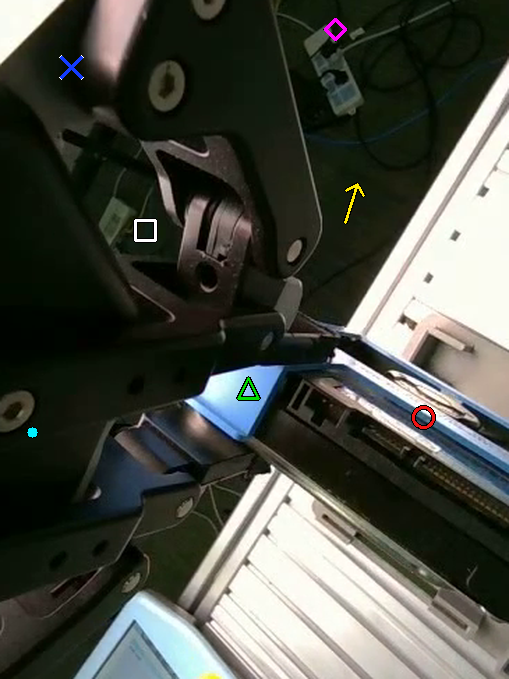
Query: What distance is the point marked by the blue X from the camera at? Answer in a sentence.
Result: I'd say 6.7 centimetres.
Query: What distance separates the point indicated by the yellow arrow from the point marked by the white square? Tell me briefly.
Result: Somewhere around 62.2 centimetres.
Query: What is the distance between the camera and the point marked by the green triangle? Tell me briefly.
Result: Roughly 13.0 centimetres.
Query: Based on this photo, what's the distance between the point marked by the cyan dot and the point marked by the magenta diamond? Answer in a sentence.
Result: It comes to 153.5 centimetres.
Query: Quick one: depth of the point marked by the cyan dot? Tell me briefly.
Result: 7.0 centimetres, roughly.
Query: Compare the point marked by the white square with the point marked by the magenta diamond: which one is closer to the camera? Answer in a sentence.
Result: The point marked by the magenta diamond is in front.
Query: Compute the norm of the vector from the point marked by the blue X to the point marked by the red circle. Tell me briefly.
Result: Around 10.5 centimetres, point to point.
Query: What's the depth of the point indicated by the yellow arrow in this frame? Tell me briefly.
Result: Close to 133.7 centimetres.
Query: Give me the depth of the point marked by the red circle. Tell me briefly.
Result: Roughly 13.4 centimetres.
